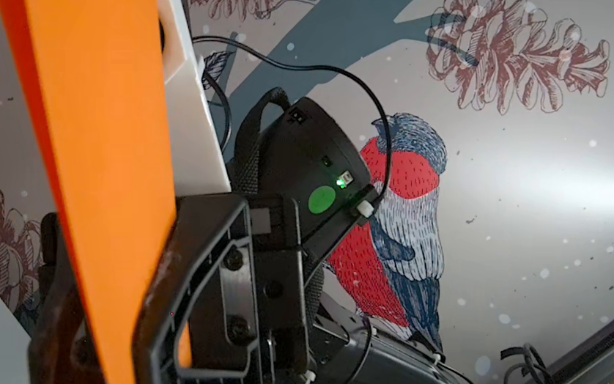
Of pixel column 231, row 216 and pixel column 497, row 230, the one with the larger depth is pixel column 497, row 230.
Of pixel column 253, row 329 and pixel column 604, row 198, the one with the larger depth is pixel column 604, row 198.
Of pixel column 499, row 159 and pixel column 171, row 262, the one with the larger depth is pixel column 499, row 159.
